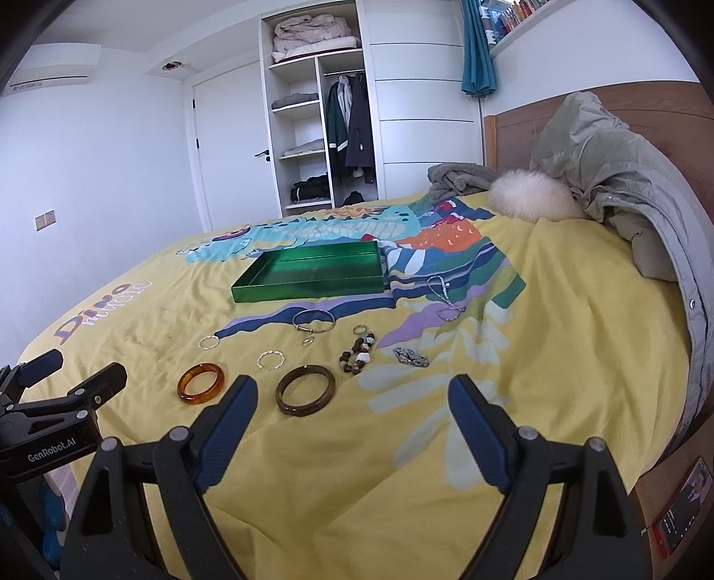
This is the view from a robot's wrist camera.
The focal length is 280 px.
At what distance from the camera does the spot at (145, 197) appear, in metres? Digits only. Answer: 1.71
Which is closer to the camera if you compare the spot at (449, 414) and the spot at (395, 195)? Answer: spot at (449, 414)
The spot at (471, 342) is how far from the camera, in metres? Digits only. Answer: 0.33
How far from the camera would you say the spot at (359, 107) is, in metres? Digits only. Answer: 1.50
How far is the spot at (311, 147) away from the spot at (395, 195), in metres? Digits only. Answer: 0.73
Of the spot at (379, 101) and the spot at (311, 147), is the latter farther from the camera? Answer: Yes
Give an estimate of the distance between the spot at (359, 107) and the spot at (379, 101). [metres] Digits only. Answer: 0.15
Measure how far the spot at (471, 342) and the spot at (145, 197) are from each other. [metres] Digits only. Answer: 2.55
